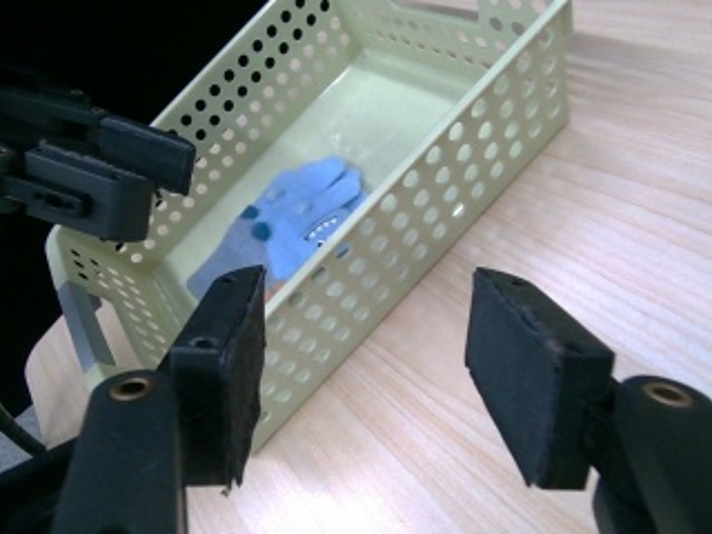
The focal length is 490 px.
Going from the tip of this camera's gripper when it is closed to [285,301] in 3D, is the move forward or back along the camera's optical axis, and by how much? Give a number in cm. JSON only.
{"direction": "forward", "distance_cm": 9.8}

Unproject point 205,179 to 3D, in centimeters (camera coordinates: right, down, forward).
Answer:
(-11.9, -6.9, 37.3)

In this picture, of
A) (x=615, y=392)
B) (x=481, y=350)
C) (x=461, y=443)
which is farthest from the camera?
(x=461, y=443)

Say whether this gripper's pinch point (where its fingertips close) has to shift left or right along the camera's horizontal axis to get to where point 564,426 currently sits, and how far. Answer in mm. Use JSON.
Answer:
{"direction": "right", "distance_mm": 30}

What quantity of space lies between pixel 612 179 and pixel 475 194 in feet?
0.225

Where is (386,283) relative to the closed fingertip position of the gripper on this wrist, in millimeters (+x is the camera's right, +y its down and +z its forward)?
(15, 2, 142)

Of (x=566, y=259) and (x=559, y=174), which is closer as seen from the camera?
(x=566, y=259)

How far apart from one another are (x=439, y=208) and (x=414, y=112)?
0.122 metres

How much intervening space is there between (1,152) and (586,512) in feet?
0.808

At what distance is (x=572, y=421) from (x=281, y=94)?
35.4 centimetres

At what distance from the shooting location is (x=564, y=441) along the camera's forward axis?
0.243 feet

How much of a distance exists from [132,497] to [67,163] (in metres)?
0.136

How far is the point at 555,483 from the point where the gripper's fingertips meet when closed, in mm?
54

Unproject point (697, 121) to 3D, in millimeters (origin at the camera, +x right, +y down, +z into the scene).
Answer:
(169, -72, 251)

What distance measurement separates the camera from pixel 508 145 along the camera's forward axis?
25.6 cm

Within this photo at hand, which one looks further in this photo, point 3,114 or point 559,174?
point 559,174

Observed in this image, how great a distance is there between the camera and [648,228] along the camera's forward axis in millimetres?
237

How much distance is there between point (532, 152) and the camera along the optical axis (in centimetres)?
27.7

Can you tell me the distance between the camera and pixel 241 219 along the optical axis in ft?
1.049

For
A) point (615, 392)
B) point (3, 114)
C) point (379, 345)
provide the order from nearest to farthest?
point (615, 392) < point (3, 114) < point (379, 345)

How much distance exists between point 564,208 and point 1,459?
1.347m

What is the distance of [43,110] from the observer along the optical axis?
0.187 m

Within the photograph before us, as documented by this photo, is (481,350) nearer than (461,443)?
Yes

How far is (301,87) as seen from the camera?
0.384m

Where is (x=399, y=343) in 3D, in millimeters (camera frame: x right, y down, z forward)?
(23, 41, 264)

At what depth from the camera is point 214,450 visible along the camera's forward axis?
72 mm

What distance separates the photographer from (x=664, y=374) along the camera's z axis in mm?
206
